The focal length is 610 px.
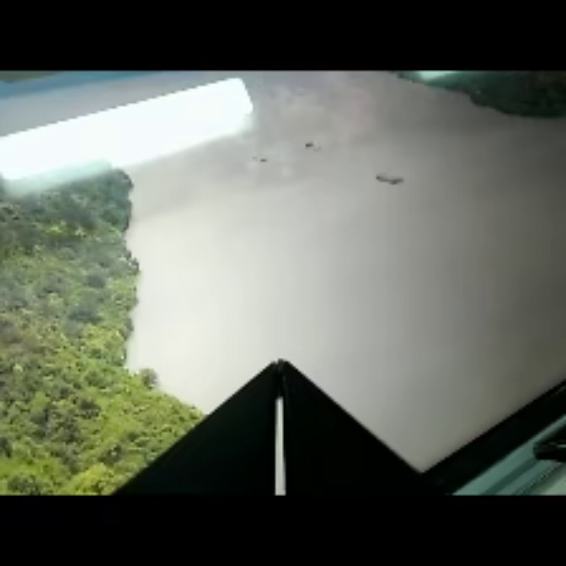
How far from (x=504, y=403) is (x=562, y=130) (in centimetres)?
29.5

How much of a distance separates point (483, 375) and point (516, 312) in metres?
0.073

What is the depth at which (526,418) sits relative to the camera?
0.568 metres

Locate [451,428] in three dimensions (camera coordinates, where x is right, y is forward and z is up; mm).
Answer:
(165, 535, -120)

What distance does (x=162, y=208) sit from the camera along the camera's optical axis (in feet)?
1.498

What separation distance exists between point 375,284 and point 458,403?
0.133 m

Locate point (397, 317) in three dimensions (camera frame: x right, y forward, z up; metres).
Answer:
(0.116, 0.525, -0.021)

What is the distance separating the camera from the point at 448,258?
55.3 cm

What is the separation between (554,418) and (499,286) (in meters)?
0.138

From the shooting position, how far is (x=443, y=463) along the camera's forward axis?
1.730 feet

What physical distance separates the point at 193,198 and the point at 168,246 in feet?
0.144

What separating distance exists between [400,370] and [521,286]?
6.37 inches

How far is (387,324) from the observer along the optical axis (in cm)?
52.0

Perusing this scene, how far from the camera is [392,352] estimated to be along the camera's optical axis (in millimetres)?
519

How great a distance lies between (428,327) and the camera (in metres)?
0.536

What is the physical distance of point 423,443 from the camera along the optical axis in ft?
1.711

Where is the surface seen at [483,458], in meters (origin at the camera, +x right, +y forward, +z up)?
(0.197, 0.543, -0.149)

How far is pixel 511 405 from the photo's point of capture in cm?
56.3
